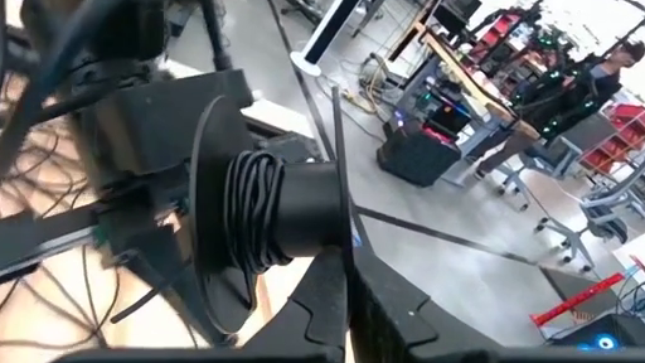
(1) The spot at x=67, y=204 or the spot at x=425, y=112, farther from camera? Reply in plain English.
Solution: Comparing the spot at x=425, y=112 and the spot at x=67, y=204, the more distant object is the spot at x=425, y=112.
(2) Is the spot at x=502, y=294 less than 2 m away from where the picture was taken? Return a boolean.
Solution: false
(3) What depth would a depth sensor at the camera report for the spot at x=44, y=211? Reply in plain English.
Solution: Along the camera's viewing axis, the spot at x=44, y=211 is 0.39 m out.
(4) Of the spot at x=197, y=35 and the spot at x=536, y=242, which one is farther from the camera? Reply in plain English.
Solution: Depth comparison of the spot at x=536, y=242 and the spot at x=197, y=35: the farther is the spot at x=536, y=242.
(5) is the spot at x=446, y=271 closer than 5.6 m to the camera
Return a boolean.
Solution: true
